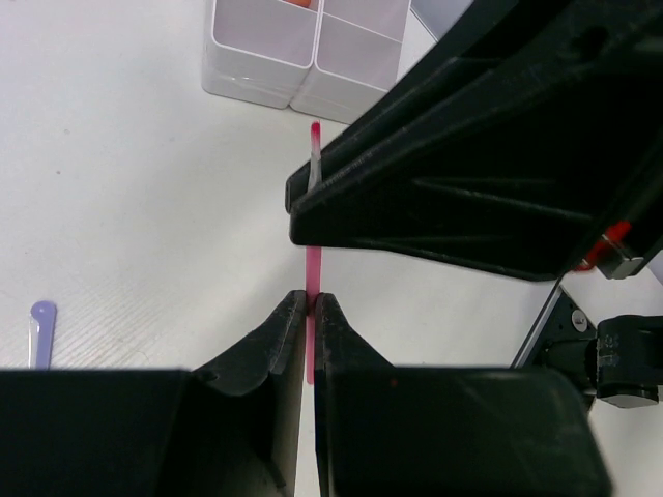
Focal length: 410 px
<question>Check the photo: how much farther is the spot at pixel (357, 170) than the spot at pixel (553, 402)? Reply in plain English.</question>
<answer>The spot at pixel (357, 170) is farther from the camera than the spot at pixel (553, 402) by 7.2 cm.</answer>
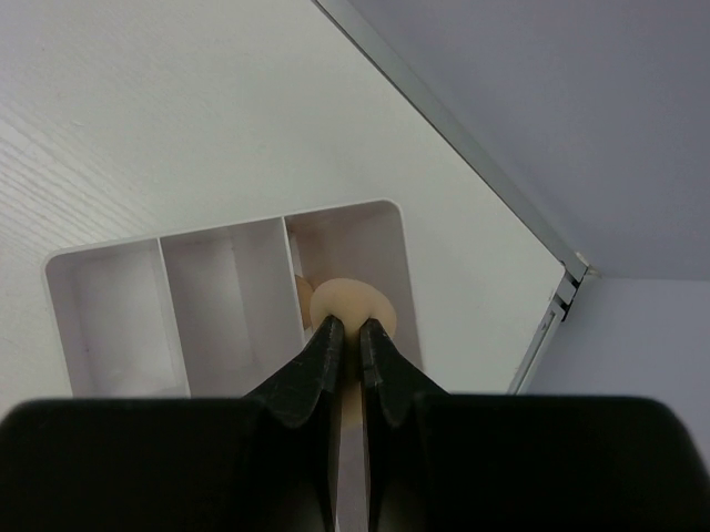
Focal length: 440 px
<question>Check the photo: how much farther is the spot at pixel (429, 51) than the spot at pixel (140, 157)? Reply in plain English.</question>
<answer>The spot at pixel (429, 51) is farther from the camera than the spot at pixel (140, 157) by 8.4 cm.</answer>
